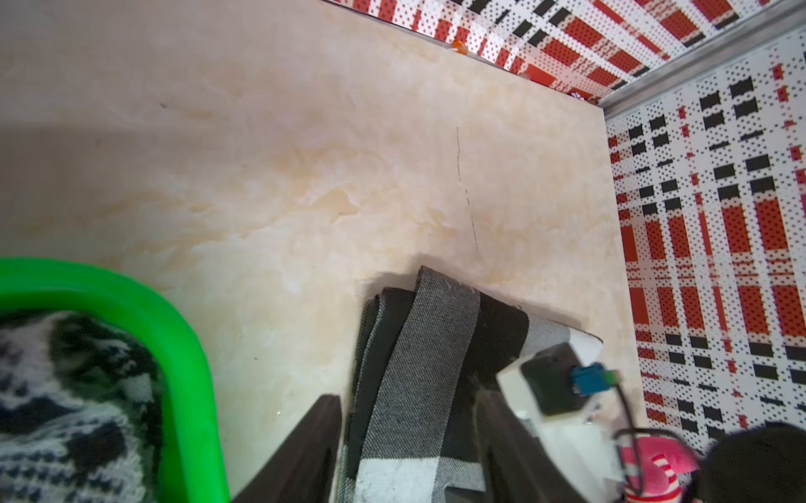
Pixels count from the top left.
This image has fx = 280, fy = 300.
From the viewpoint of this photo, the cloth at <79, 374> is 12.6cm away.
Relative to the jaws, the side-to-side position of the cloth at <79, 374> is 14.6cm left.
